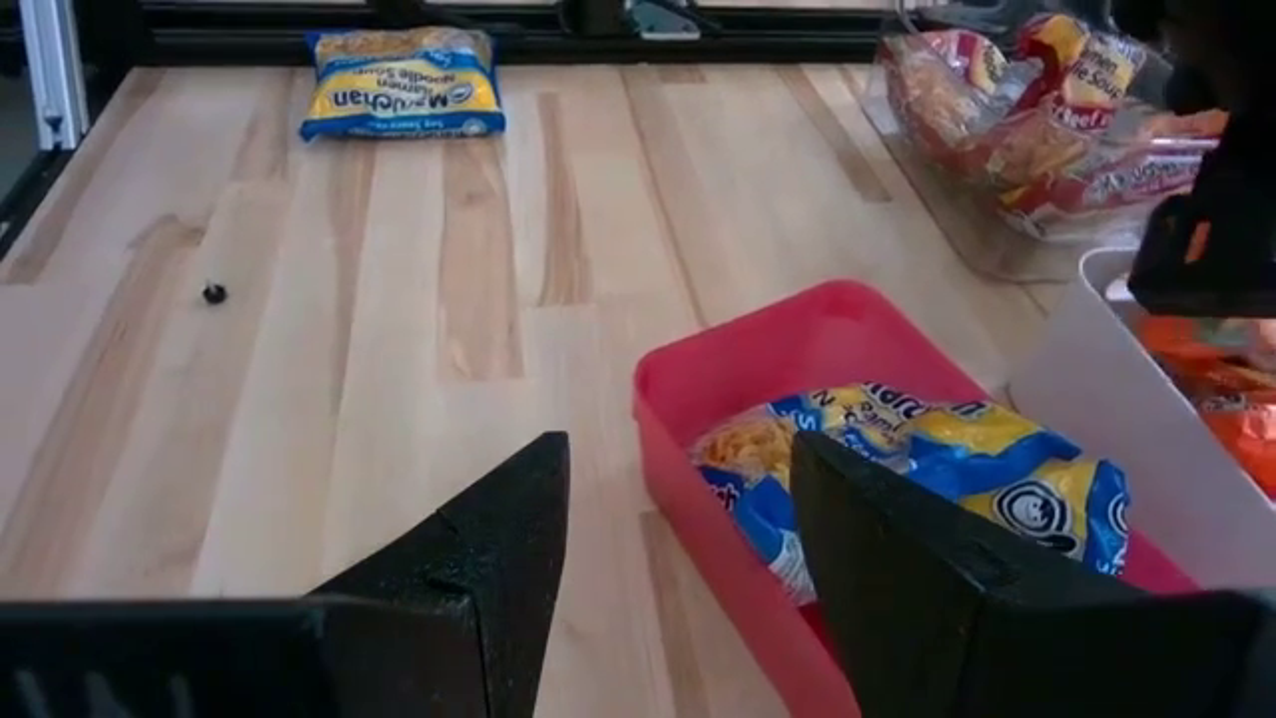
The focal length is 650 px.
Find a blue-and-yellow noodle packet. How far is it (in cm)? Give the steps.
Position in the image: (405, 80)
Edges: (316, 86), (495, 80)
Size in the image = √((495 − 316)² + (86 − 80)²) = 179 px
Physical size ≈ 12.2 cm
Depth = focal length × physical size / size in the image = 650 × 12.2 / 179 = 44.3 cm
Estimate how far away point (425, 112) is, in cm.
44.3
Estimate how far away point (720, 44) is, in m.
0.56
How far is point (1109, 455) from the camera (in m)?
0.27
